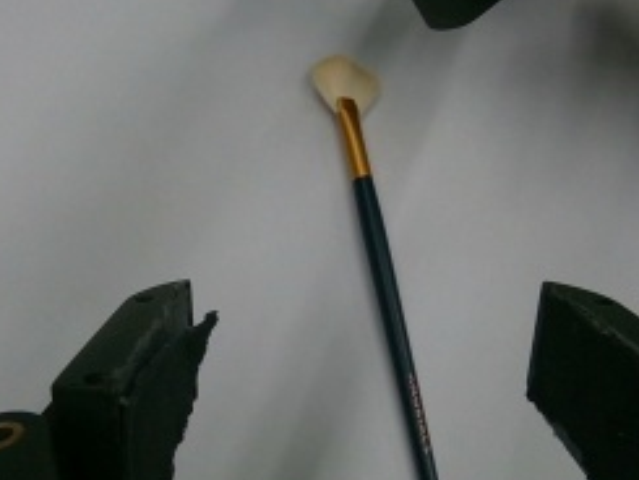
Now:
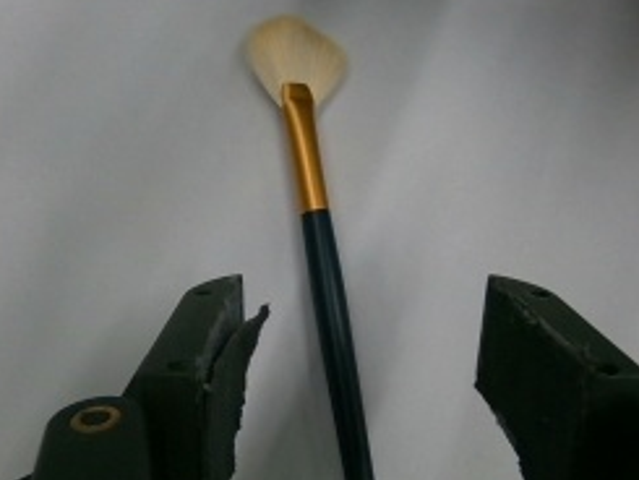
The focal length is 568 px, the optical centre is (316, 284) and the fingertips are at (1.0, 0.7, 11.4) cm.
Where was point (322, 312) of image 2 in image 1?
[378, 276]
